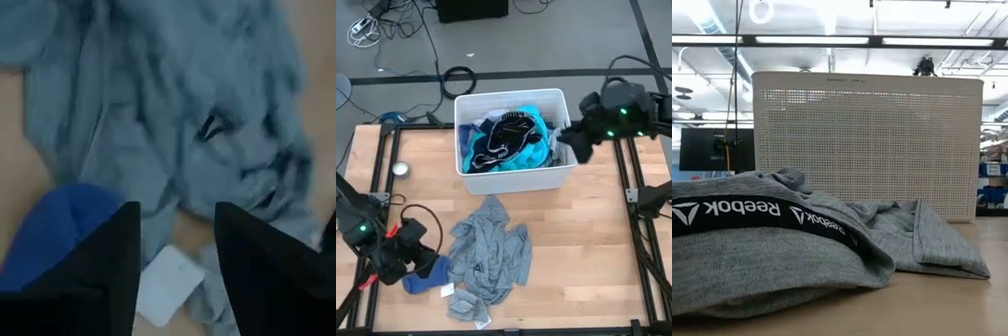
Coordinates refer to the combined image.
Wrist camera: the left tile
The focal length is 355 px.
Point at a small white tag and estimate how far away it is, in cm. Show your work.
Position in the image: (166, 285)
Opposite edges: (140, 314), (188, 256)
Apparent span = √((188 - 140)² + (314 - 256)²) = 75 px
Actual span ≈ 5.4 cm
Depth = focal length × actual span / apparent span = 355 × 5.4 / 75 = 25.6 cm
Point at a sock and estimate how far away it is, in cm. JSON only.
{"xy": [62, 236], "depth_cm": 20.6}
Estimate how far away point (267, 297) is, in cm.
7.1
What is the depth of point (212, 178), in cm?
26.1
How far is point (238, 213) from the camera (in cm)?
9.6
